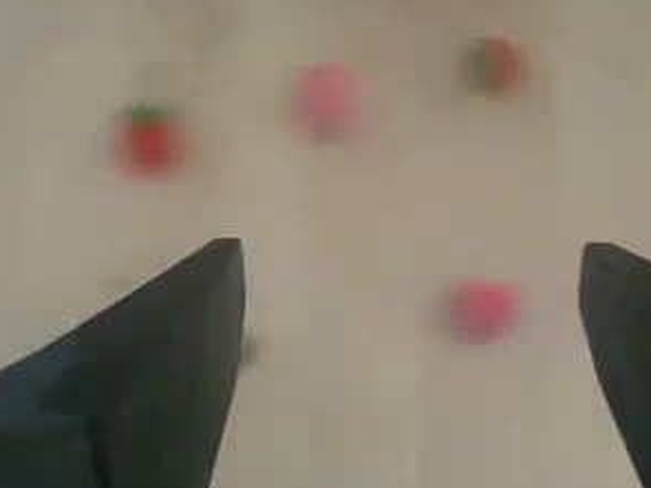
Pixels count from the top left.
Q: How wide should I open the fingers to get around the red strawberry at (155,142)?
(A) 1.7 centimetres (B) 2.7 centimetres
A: (B)
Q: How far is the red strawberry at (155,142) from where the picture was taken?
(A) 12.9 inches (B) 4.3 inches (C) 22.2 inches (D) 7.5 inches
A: (A)
